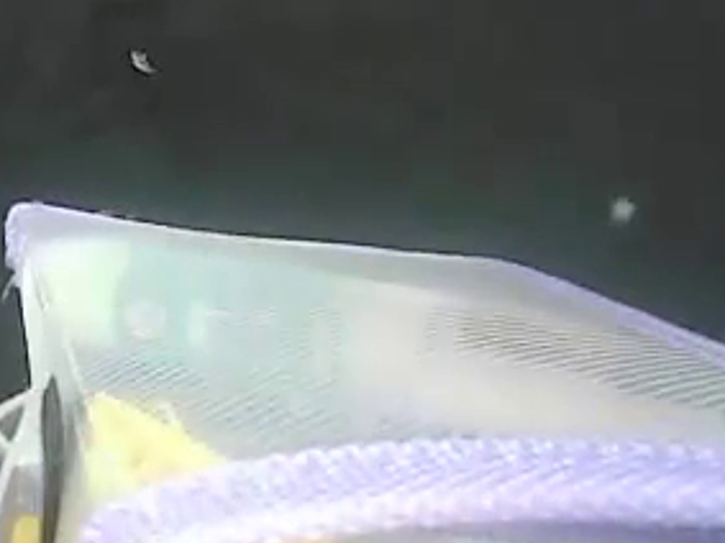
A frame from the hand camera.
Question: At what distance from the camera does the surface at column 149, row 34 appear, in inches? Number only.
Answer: 11.8

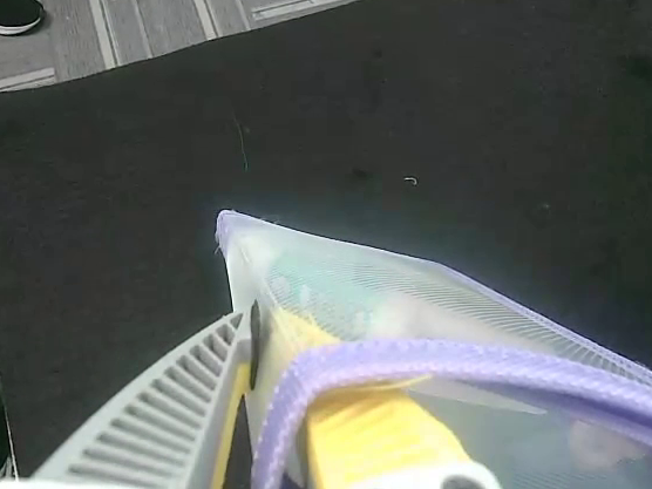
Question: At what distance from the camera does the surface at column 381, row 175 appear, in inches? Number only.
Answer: 12.9

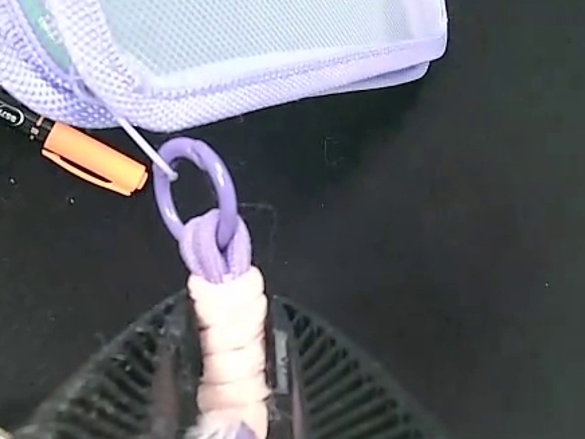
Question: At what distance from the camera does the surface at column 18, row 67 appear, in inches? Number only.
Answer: 5.4

